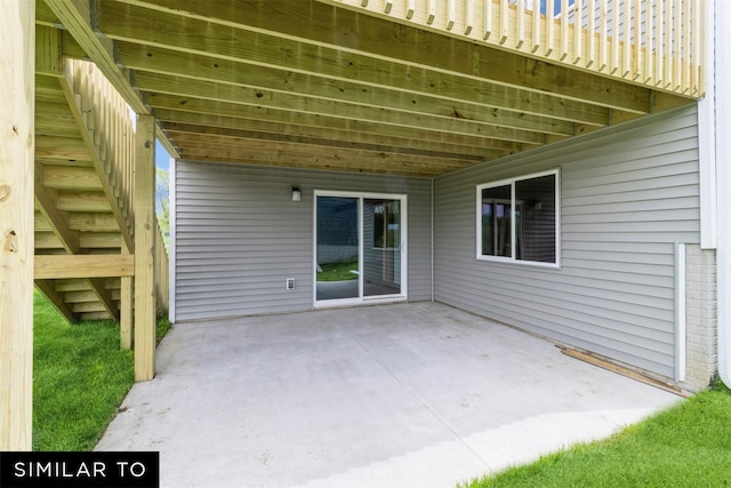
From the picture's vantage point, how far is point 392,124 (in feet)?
11.4

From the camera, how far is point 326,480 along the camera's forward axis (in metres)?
1.80

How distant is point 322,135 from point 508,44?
2.29m

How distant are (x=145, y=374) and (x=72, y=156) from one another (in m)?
1.97

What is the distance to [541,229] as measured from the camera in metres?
4.34

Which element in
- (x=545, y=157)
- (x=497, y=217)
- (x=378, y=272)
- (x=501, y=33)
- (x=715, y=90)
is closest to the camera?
(x=501, y=33)

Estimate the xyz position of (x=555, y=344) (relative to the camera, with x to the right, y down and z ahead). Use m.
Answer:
(2.23, 1.18, 4.00)

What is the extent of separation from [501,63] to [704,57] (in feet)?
5.74

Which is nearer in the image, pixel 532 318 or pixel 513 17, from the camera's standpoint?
pixel 513 17

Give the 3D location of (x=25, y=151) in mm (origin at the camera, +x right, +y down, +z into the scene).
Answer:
(-1061, -289, 1065)

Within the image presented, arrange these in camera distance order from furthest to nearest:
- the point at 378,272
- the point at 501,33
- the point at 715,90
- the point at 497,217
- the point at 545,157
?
the point at 378,272
the point at 497,217
the point at 545,157
the point at 715,90
the point at 501,33

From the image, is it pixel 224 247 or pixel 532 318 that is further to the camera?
pixel 224 247

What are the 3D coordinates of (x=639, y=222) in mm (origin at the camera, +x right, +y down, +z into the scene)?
(2598, -206, 3240)

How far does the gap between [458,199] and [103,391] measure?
528cm

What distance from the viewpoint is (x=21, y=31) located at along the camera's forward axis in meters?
1.03

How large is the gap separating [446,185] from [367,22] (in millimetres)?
4371

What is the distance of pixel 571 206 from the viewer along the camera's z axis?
3.92m

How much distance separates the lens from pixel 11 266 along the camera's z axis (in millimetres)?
1004

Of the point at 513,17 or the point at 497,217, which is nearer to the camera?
the point at 513,17

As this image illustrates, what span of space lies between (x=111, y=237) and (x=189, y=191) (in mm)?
1344

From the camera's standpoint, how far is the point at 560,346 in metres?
3.92

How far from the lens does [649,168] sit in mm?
3156

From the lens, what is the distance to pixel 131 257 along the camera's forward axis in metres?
3.05
